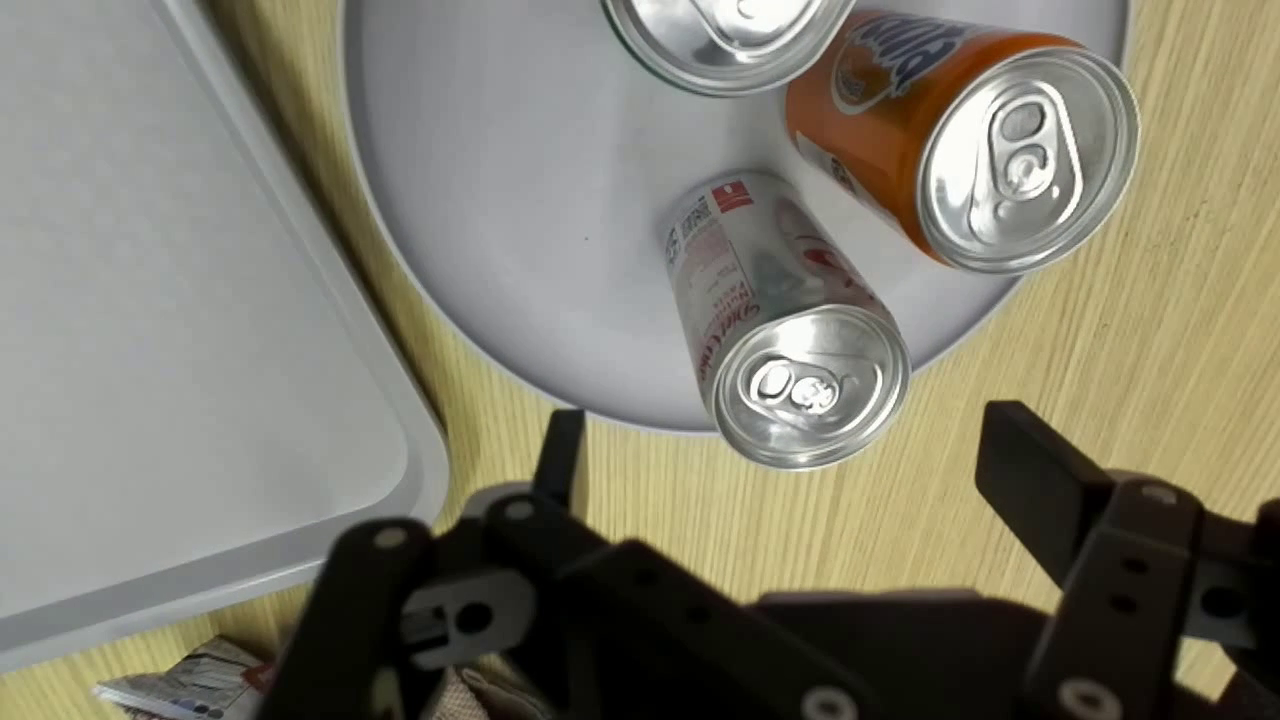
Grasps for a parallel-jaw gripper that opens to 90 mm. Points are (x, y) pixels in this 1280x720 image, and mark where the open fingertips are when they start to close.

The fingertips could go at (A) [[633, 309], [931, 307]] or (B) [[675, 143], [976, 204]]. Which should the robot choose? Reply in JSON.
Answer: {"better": "A", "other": "misses"}

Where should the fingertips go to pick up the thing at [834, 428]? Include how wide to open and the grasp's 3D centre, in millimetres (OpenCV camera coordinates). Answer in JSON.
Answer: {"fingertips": [[668, 393], [901, 270]], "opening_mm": 77, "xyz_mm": [40, -5, 218]}

